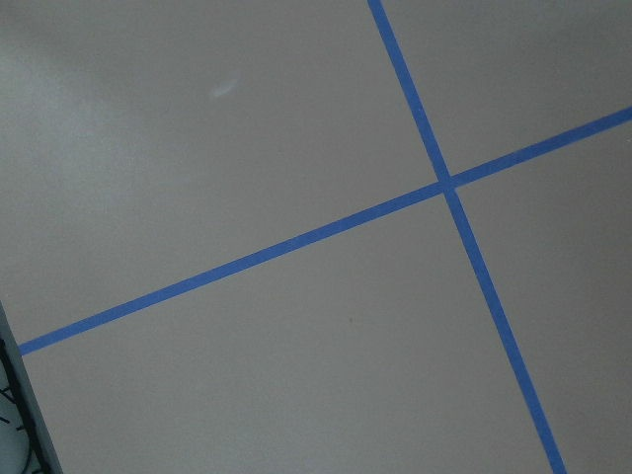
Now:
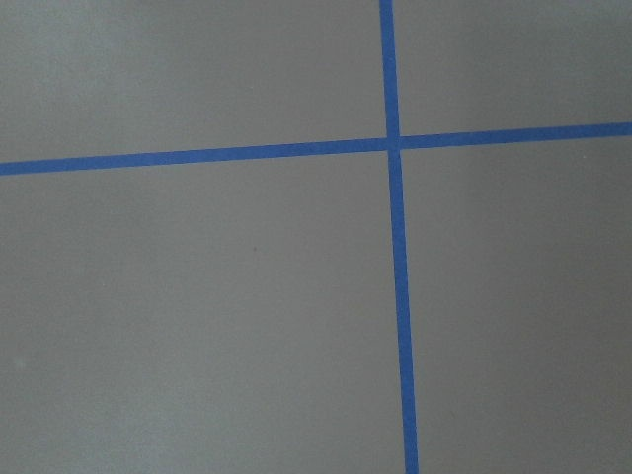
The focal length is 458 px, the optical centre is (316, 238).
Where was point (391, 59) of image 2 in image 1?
[420, 109]
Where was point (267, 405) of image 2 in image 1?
[407, 459]
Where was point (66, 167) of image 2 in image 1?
[158, 298]
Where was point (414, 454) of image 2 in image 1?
[560, 465]
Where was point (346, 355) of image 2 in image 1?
[466, 392]
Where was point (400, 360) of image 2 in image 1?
[519, 382]
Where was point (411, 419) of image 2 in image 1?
[547, 433]
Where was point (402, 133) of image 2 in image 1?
[452, 173]
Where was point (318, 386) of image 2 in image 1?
[449, 428]
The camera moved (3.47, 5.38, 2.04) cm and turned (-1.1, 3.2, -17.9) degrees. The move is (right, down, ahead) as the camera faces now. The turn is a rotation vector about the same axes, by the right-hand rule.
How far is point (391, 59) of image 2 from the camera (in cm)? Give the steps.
In image 1: (420, 109)
Lens distortion: small
Corrected for the turn = (420, 109) rotated by (1.1, -3.2, 17.9) degrees = (430, 135)
Parallax in y = 135 - 59 = 76 px
Pixels from centre = 135 - 238 = -103 px
Depth = (focal length * move down - pixels from centre * move ahead) / parallax = (458 * 5.38 - (-103) * 2.04) / 76 = (2464.04 - (-210.12)) / 76 = 2674.16 / 76 = 35.2 cm
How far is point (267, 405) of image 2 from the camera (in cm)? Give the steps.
In image 1: (407, 459)
Lens distortion: small
Corrected for the turn = (407, 459) rotated by (1.1, -3.2, 17.9) degrees = (311, 460)
Parallax in y = 460 - 405 = 55 px
Pixels from centre = 460 - 238 = 222 px
Depth = (focal length * move down - pixels from centre * move ahead) / parallax = (458 * 5.38 - 222 * 2.04) / 55 = (2464.04 - 452.88) / 55 = 2011.16 / 55 = 36.6 cm
